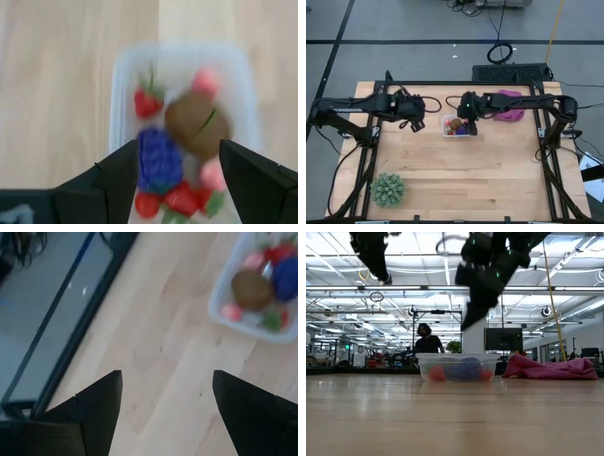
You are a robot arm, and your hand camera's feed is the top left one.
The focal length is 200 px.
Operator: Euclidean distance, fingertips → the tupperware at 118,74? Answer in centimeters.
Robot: 15.0
